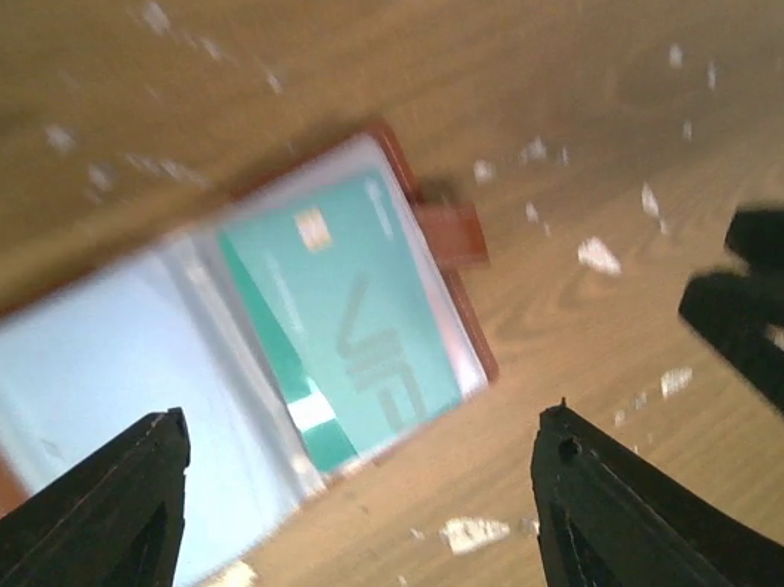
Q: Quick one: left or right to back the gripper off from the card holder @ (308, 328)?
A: right
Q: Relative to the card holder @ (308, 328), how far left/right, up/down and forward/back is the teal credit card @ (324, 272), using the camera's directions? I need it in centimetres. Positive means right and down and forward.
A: [0.5, -1.7, -0.1]
